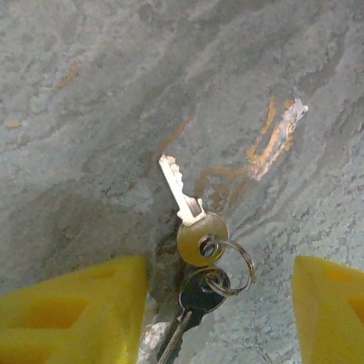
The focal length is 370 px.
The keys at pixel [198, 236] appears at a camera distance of 10 centimetres.
